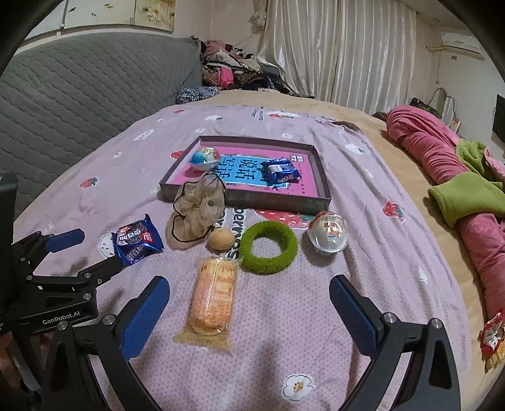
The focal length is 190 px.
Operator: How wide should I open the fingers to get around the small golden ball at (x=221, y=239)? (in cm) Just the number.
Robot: 3.3
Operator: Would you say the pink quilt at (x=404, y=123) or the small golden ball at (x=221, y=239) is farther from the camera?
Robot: pink quilt
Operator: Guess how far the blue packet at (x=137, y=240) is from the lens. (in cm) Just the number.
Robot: 22.9
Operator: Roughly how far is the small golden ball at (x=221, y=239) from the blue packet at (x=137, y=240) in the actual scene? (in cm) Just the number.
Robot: 11.7
